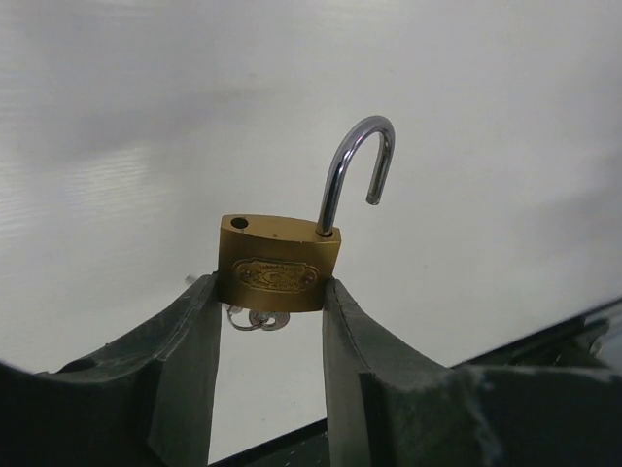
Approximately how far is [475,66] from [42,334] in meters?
0.315

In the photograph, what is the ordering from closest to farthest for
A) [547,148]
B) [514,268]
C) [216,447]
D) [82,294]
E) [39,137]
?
[39,137] < [82,294] < [216,447] < [547,148] < [514,268]

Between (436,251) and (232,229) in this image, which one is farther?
(436,251)

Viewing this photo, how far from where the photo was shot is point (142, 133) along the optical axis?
20.4 centimetres

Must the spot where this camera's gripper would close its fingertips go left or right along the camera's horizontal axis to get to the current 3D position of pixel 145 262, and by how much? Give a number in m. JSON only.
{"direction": "left", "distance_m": 0.082}

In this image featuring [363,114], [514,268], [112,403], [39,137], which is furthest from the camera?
[514,268]

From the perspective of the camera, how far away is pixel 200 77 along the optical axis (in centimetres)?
20.6

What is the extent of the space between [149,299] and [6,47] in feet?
0.474

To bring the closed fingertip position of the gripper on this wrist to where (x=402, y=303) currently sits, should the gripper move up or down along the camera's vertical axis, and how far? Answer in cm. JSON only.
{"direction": "down", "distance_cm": 4.2}

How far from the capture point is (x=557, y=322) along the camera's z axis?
0.545 metres

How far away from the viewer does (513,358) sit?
522mm

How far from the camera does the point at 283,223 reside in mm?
133

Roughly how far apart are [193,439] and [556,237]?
1.471 feet

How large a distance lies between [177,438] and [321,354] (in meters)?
0.276

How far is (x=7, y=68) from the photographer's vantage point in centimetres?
16.7

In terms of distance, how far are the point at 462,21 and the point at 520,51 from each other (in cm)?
6.3

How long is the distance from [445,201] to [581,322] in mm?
380

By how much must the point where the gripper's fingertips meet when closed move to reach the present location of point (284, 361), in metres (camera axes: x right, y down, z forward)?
(-0.009, 0.083, 0.181)

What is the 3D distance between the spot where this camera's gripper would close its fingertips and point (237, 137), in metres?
0.110

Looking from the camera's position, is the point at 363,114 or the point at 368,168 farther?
the point at 368,168

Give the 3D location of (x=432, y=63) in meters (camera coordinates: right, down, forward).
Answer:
(0.076, -0.107, 0.270)

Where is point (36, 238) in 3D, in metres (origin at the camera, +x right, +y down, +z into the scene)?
(-0.137, 0.003, 0.201)

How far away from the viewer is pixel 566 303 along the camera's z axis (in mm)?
530

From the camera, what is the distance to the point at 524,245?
1.384ft

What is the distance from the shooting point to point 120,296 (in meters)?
0.237

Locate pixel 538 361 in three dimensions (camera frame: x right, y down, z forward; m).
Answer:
(0.293, 0.165, 0.555)

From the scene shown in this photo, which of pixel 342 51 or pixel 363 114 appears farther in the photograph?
pixel 363 114
